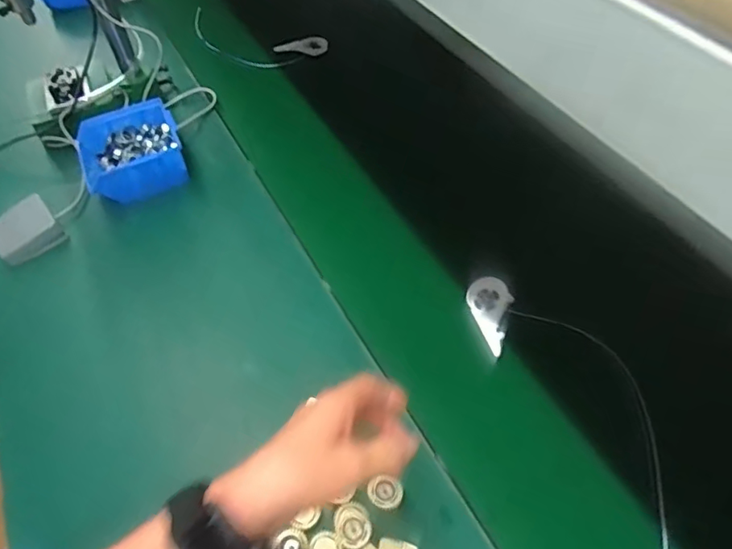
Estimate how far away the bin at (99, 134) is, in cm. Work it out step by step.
Edge pixels: (82, 169), (180, 139)
Physical size ~ 13.5 cm
Apparent size = sqrt((180 - 82)**2 + (169 - 139)**2) = 102 px
Focal length ~ 530 px
Distance from the camera = focal length * physical size / apparent size = 530 * 13.5 / 102 = 70.1 cm
